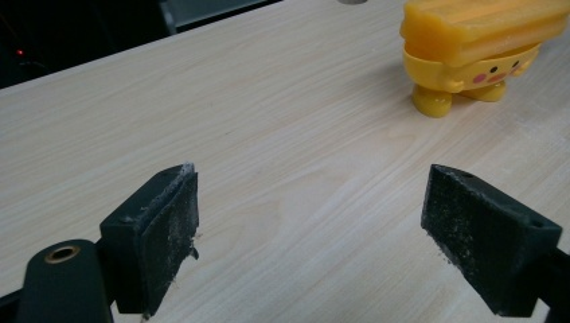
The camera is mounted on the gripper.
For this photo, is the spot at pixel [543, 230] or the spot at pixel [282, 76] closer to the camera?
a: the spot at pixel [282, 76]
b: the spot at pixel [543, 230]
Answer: b
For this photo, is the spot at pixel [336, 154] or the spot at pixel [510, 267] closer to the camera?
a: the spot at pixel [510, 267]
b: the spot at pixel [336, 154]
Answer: a
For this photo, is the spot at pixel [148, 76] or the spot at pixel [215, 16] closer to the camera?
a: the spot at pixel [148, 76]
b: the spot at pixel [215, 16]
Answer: a
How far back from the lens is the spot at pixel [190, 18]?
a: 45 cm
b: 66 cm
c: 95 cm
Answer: c
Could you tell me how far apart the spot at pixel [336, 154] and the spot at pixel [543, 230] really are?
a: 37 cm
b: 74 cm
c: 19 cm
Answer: c
